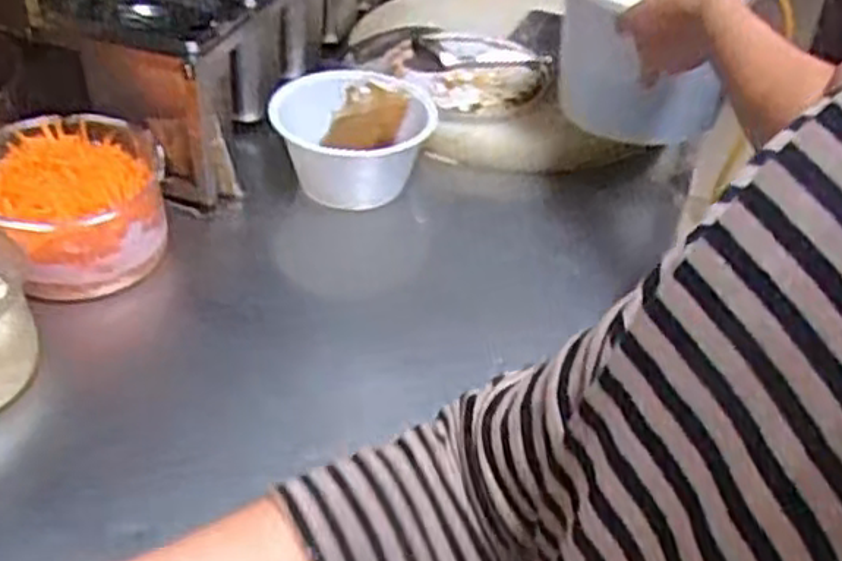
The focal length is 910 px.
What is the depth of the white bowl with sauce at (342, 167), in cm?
94.8
